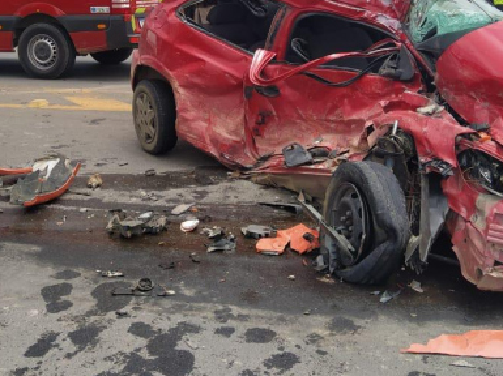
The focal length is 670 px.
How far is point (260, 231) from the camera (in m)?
3.818
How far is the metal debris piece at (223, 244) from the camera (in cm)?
368.9
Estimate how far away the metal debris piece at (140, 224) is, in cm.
386.5
